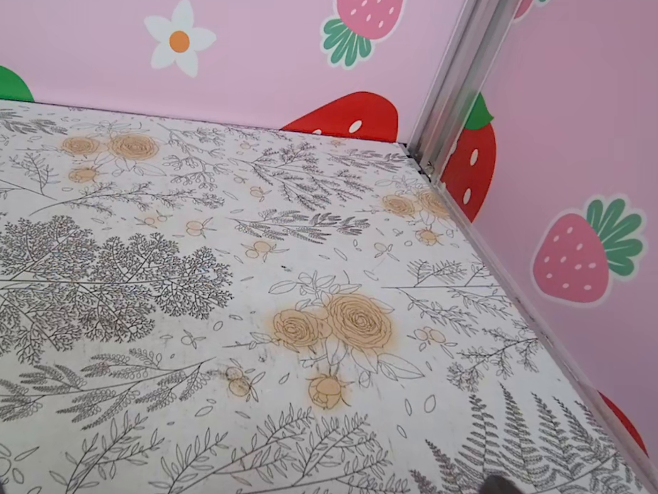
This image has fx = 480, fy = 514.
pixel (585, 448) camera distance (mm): 275
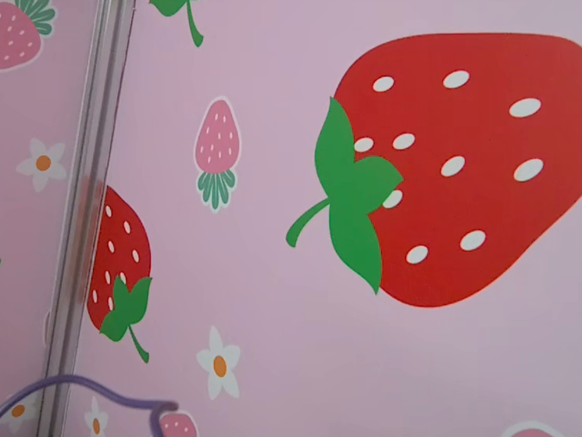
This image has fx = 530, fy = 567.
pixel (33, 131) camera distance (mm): 582
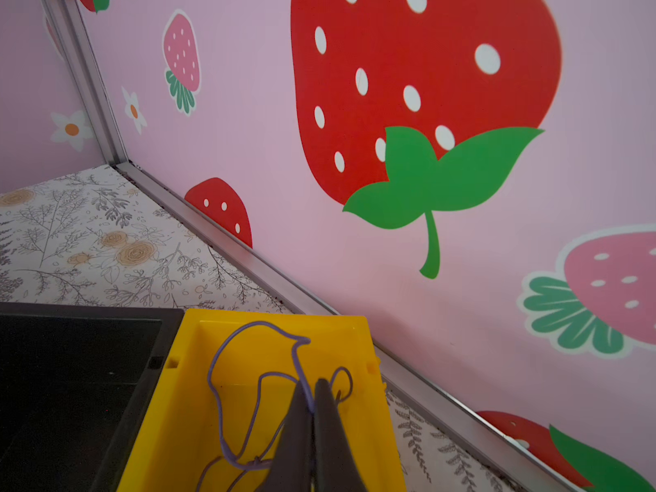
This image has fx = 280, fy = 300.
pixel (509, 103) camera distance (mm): 149
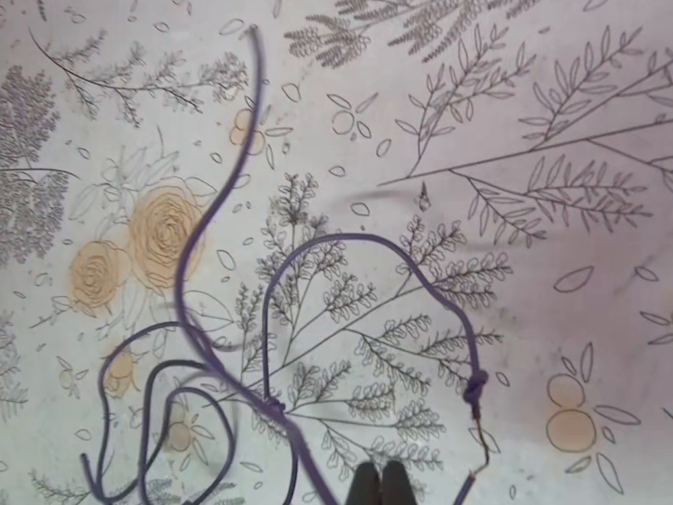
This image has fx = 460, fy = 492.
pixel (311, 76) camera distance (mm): 165
